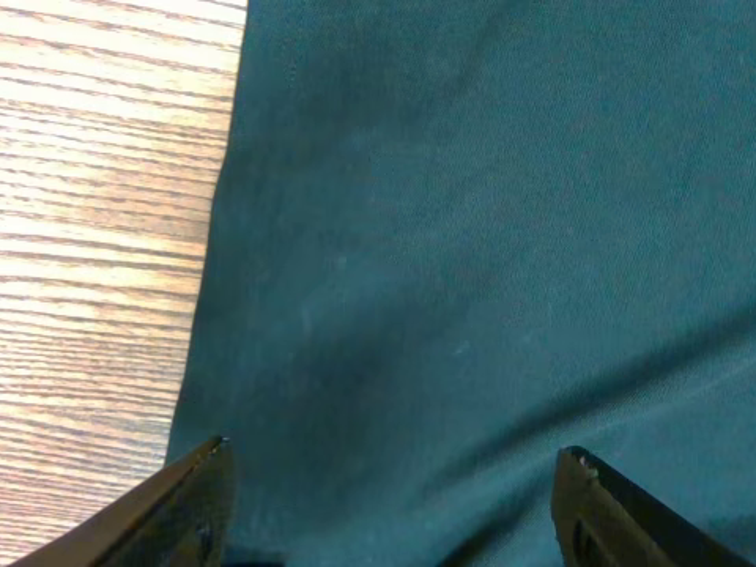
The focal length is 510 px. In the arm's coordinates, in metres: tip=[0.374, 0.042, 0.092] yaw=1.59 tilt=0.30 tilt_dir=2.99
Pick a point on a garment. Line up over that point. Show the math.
Garment: at (556, 241)
Going straight down, the gripper lands at: (382, 332)
Offset right in the image ≈ 0.065 m
Offset up in the image ≈ 0.035 m
Image right, in the arm's axes = (cos(yaw), sin(yaw)) = (cos(1.59), sin(1.59)) = (-0.019, 1.000)
Image up, in the arm's axes = (-sin(yaw), cos(yaw)) = (-1.000, -0.019)
Move = offset right * image right + offset up * image up = 0.065 * (-0.019, 1.000) + 0.035 * (-1.000, -0.019) = (-0.036, 0.064) m
Goal = tip + move = (0.374, 0.042) + (-0.036, 0.064) = (0.338, 0.106) m
Length of the move = sqrt((-0.036)^2 + 0.064^2) = 0.073 m
Lined up before the move (within 0.02 m)? 0.073 >= 0.02, so no
